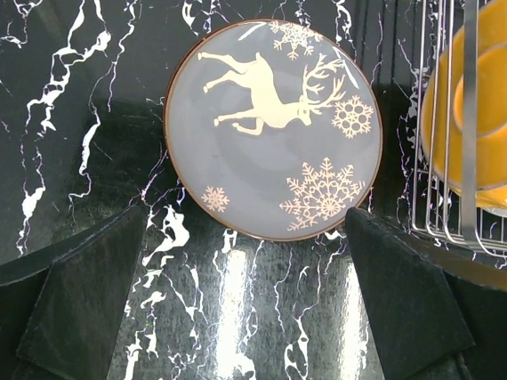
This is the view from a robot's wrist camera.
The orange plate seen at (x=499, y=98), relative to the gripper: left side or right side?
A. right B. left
A. right
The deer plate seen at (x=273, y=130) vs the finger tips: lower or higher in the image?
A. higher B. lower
A. higher
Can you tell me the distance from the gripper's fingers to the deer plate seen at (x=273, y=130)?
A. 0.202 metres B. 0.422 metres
A. 0.202 metres
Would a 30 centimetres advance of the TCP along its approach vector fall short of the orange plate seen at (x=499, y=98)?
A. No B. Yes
A. No
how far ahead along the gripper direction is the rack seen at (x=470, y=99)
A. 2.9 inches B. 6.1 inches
B. 6.1 inches
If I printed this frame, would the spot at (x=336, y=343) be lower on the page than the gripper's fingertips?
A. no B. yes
B. yes
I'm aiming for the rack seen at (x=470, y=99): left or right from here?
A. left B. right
B. right
